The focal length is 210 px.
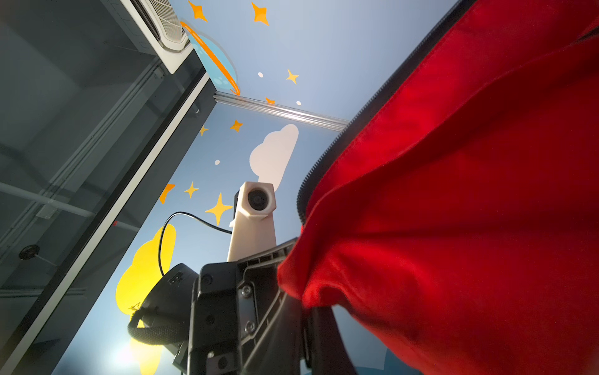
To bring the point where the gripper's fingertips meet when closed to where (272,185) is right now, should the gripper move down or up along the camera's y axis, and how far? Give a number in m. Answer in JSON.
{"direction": "up", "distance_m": 0.038}

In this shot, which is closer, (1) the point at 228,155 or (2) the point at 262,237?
(2) the point at 262,237

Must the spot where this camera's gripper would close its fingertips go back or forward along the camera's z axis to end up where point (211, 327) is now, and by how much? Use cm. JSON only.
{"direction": "forward", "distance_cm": 4.4}

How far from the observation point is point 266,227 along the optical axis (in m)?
0.195

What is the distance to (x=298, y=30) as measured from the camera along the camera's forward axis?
605 mm

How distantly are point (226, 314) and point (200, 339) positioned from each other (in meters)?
0.019

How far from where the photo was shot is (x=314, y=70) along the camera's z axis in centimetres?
70.3

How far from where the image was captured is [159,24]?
179.4cm

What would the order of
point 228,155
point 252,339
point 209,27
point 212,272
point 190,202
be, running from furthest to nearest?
point 228,155 > point 190,202 > point 209,27 > point 212,272 > point 252,339

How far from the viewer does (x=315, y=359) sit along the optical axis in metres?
0.059

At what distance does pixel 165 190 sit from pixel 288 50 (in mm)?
666

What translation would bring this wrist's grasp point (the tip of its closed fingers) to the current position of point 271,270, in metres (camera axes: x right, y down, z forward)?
(-0.021, 0.016, 0.058)

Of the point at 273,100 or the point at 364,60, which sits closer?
the point at 364,60

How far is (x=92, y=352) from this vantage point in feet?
1.994

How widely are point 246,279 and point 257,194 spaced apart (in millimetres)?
73

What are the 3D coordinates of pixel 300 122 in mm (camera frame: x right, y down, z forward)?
(-2, -198, 909)

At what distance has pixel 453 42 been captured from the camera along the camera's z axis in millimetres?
109

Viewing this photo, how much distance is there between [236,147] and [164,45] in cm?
173.1

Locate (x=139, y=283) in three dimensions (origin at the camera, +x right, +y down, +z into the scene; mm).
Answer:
(-522, 339, 678)

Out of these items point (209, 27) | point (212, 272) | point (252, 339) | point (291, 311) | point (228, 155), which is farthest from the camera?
point (228, 155)

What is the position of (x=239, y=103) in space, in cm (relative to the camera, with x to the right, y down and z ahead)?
(-28.0, -29.0, 95.4)

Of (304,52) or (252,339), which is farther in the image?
(304,52)

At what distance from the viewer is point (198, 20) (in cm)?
68.3

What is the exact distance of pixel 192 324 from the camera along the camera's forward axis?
135 mm

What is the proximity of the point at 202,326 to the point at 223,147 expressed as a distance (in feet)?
2.667

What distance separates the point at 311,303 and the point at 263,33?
2.402 ft

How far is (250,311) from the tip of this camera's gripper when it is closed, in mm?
68
